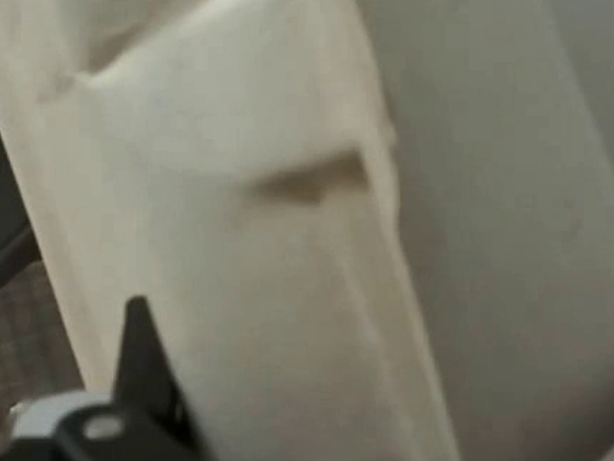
distance the surface at column 489, row 397 and the pack at column 194, row 85
In inches, please.
2.0

How far away from the viewer does the surface at column 260, row 0 sit? In inches, please.
4.7

Could you tell me how far apart the surface at column 284, row 287 and the surface at column 260, row 0 really are? In inches, please.
1.3

How far from the surface at column 277, row 241 is the surface at column 187, row 230? In inches, please.
0.5

Under 3 inches from the camera, the surface at column 610, row 328? Return a boolean.
False

Estimate how far from the lens the surface at column 284, row 287 is. In inches, please.
4.9

